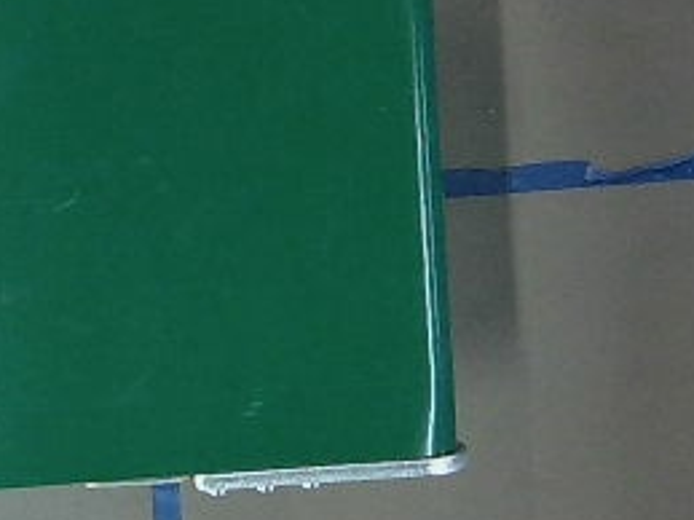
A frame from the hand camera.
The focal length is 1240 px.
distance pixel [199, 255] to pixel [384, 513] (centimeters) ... 14.1
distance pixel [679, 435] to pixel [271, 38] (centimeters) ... 21.6
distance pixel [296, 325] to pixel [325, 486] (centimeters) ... 10.2
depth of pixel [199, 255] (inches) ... 14.2
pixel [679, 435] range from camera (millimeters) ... 465
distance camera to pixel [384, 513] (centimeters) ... 45.4
